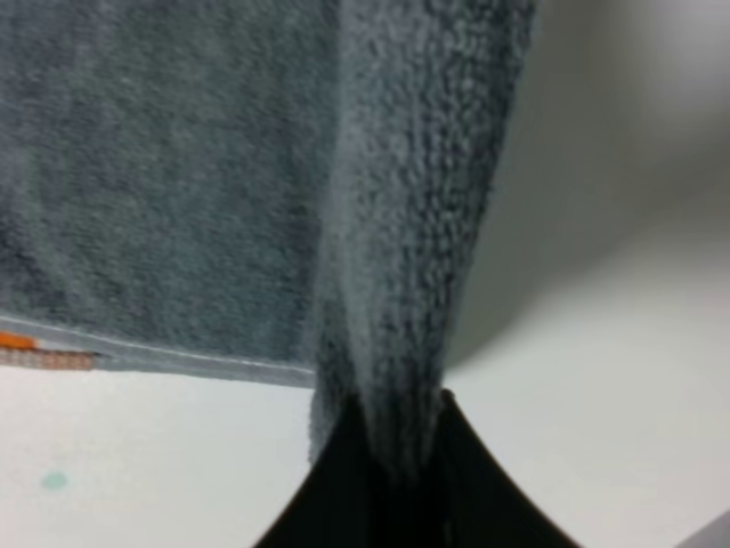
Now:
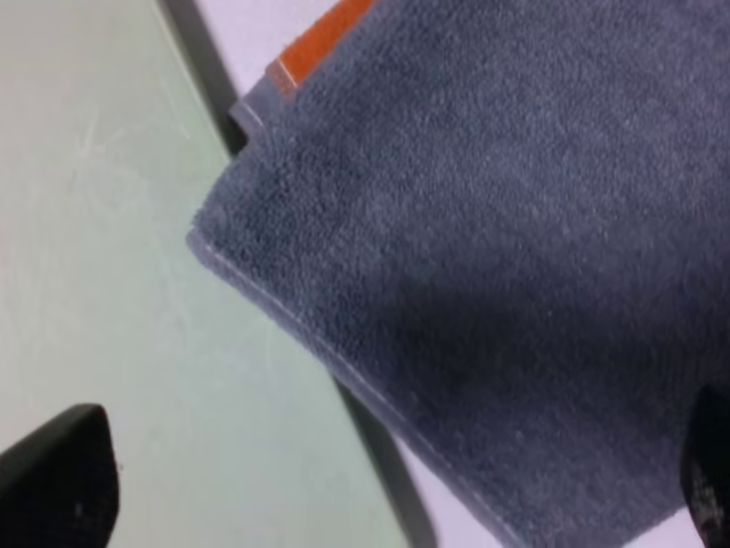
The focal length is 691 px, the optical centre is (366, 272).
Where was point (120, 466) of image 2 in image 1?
out of view
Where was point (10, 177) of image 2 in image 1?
out of view
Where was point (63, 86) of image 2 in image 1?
out of view
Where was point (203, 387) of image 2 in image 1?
out of view
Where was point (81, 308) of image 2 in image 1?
out of view
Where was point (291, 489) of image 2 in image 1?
out of view
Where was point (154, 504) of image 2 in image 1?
out of view
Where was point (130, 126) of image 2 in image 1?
out of view
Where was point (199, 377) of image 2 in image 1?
out of view
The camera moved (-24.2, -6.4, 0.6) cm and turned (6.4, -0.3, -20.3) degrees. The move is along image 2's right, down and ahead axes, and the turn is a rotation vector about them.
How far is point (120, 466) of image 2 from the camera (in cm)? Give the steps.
Same point in image 1: out of view, so can't triangulate
Estimated depth ~ 24.5 cm
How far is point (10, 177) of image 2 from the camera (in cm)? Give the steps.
Same point in image 1: out of view, so can't triangulate
Estimated depth ~ 23.3 cm
